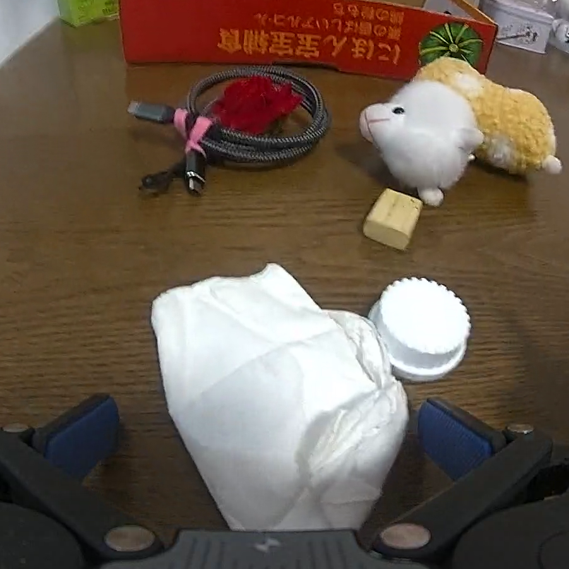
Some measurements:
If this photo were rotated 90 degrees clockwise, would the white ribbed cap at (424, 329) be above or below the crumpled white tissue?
Below.
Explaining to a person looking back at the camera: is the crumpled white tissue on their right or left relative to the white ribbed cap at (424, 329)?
Right.
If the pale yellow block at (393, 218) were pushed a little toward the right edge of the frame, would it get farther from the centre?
Yes.
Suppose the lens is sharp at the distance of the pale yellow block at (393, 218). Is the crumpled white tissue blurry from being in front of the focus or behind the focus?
In front of the focus.
